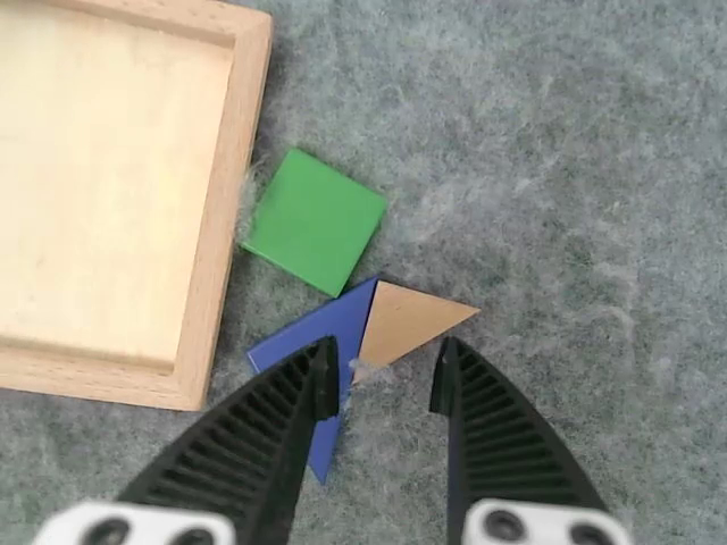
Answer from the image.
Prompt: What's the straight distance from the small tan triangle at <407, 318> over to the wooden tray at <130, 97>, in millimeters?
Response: 112 mm

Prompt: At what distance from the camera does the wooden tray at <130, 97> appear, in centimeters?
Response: 16.2 cm

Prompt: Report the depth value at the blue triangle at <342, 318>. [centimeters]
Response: 16.2 cm

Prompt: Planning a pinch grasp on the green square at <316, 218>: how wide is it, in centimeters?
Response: 3.5 cm

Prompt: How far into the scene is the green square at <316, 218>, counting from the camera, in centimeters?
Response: 16.3 cm

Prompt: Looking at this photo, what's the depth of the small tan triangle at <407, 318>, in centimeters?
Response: 16.5 cm

